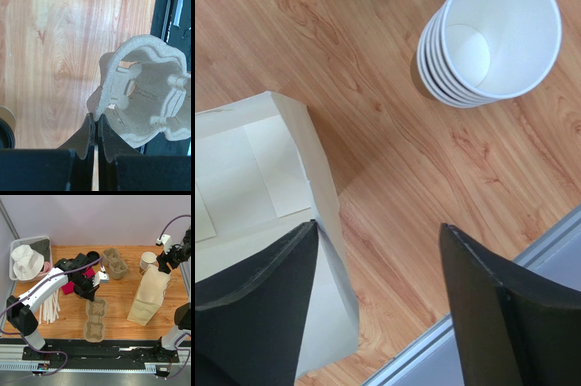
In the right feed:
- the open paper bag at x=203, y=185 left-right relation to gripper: Left.
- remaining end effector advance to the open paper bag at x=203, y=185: 0.164 metres.
